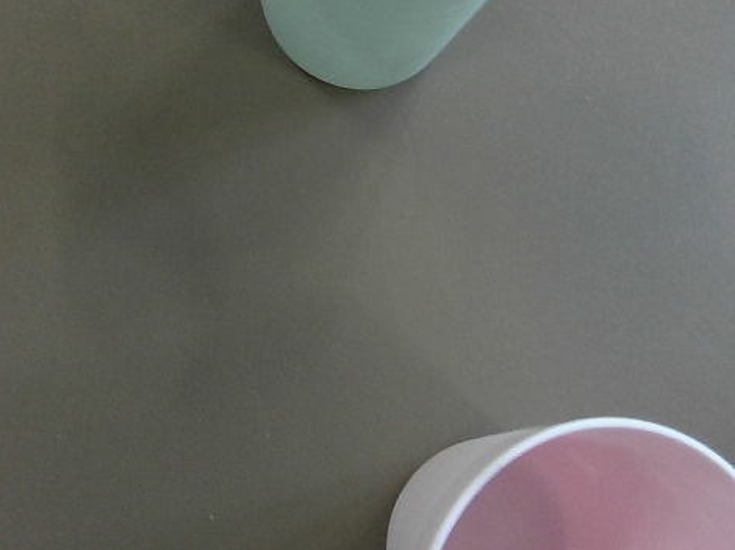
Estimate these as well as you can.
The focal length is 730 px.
[request] What depth would a depth sensor at the camera report for the point at [443, 119]? Answer in centimetres. Digits only.
[reply] 22.4
[request] how far the point at [27, 149] from the point at [649, 202]
Answer in centimetres. Digits only.
[reply] 18.6
[request] What depth does the camera see the point at [27, 149] at? Answer in centimetres. Digits only.
[reply] 20.5
